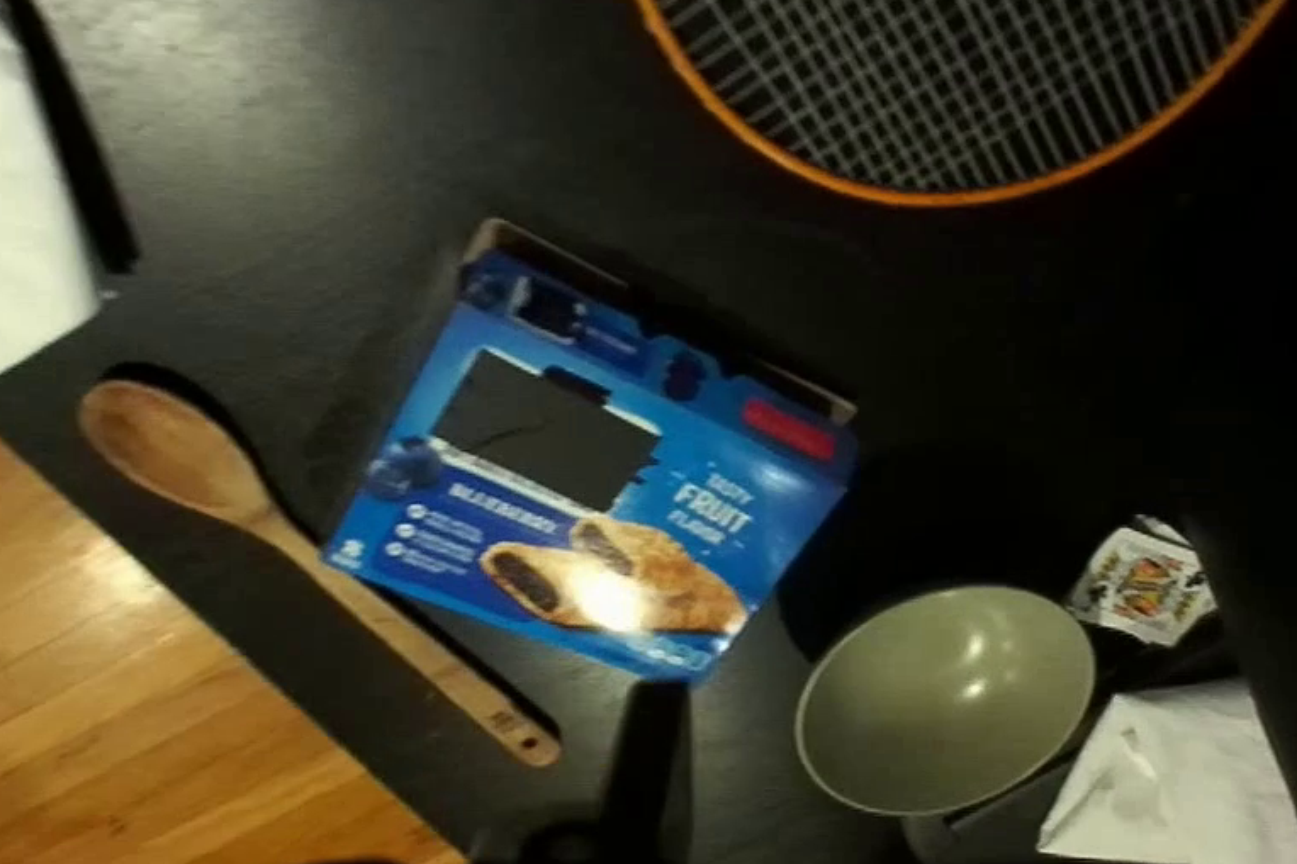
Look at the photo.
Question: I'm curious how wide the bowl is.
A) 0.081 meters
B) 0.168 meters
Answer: B) 0.168 meters

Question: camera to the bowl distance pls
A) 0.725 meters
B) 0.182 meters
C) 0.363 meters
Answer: A) 0.725 meters

